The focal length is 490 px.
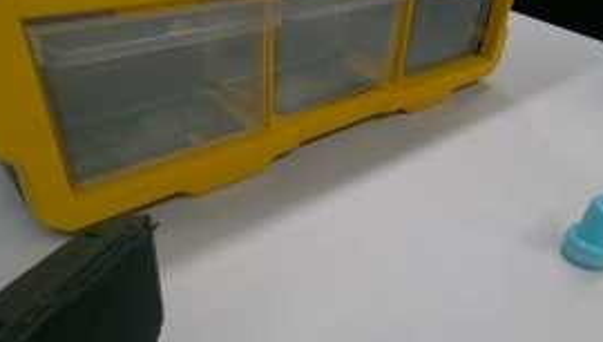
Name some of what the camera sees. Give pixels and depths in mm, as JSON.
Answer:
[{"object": "box", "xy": [208, 68], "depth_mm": 257}]

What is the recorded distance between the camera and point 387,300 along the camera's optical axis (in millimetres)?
228

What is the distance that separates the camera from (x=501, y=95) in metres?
0.432

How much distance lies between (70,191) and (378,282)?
0.500 ft

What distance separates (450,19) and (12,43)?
313 mm

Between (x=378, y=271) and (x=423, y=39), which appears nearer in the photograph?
(x=378, y=271)

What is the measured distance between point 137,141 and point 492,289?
19.5cm

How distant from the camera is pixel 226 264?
243 mm

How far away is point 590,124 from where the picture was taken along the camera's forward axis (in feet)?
1.297

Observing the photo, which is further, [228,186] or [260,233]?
[228,186]

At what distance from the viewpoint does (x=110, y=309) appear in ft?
0.251

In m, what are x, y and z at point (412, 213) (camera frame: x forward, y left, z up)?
(0.284, -0.066, -0.025)

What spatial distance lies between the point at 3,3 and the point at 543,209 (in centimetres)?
29.3

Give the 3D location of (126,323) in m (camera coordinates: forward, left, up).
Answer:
(0.081, 0.028, -0.025)

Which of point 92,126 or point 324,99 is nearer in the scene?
point 92,126

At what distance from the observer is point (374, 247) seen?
0.850 ft

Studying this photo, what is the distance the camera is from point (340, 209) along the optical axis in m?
0.284

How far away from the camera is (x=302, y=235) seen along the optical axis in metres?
0.263
